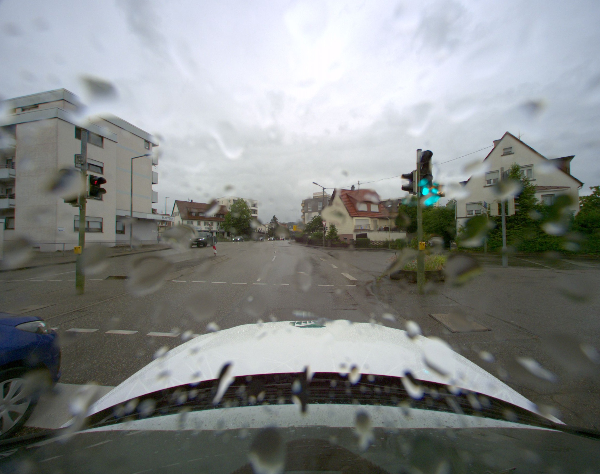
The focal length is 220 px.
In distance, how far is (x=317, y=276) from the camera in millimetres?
8388

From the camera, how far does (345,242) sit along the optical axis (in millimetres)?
31792

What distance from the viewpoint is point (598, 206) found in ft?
76.1

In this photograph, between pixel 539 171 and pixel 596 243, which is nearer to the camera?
pixel 596 243

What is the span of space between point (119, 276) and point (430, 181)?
9.94 meters

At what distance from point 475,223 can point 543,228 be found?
5135 mm

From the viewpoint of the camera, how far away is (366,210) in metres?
34.5

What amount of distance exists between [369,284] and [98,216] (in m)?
28.6

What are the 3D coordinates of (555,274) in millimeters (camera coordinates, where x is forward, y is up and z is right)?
(7238, -1248, 8112)

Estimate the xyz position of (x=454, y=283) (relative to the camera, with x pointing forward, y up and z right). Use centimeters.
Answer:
(632, -132, 425)

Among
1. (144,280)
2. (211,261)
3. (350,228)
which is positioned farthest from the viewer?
(350,228)

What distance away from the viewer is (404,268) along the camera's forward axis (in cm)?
703

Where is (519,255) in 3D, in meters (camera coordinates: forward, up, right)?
(17.04, -1.46, 16.32)

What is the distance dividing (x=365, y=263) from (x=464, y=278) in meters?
5.75

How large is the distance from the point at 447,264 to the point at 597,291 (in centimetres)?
314

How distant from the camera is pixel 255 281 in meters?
7.60

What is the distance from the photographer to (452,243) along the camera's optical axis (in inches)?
838

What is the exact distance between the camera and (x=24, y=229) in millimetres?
20718

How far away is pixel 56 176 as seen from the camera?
20084 mm

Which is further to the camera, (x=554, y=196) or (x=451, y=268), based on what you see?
(x=554, y=196)

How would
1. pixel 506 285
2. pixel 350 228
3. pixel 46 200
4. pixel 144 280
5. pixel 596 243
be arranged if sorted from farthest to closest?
pixel 350 228, pixel 46 200, pixel 596 243, pixel 144 280, pixel 506 285

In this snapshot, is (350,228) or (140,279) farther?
(350,228)

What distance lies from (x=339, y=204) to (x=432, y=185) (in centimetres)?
3059
